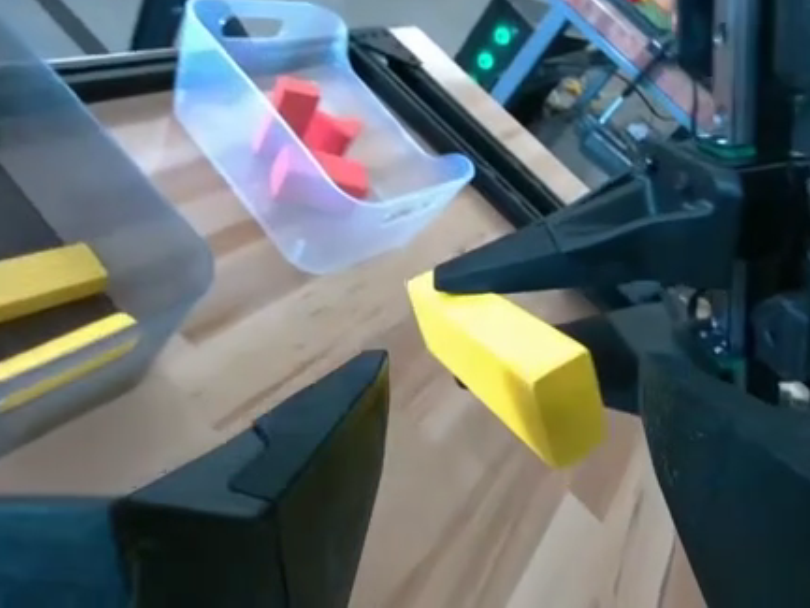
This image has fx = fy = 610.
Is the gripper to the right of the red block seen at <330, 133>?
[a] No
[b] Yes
[b]

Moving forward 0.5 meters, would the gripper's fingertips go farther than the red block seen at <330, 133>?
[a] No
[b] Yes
[b]

